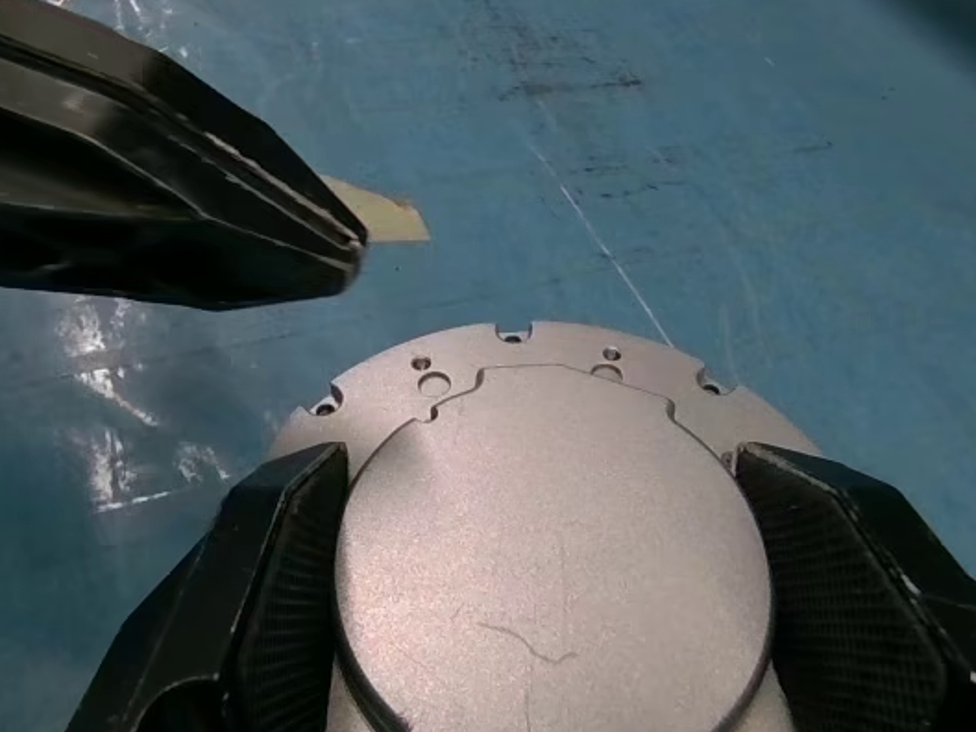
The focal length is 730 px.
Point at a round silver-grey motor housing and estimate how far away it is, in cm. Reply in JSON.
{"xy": [555, 590], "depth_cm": 8.4}
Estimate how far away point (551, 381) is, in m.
0.106
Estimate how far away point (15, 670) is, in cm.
11.9
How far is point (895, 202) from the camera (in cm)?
23.5
